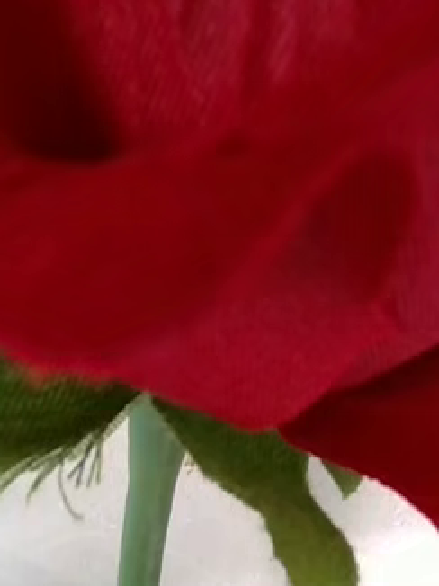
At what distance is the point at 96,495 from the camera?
111 millimetres

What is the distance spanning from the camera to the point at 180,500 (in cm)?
10.7

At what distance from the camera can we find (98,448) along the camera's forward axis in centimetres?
10.8

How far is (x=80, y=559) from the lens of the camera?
116 millimetres

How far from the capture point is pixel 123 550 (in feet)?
0.370

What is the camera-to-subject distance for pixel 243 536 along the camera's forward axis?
106mm

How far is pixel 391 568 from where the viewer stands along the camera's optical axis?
0.331 feet

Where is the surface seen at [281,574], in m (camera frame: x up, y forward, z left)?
(-0.043, 0.105, -0.010)

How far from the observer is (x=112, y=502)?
0.364 ft

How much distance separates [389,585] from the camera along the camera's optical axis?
0.102 meters
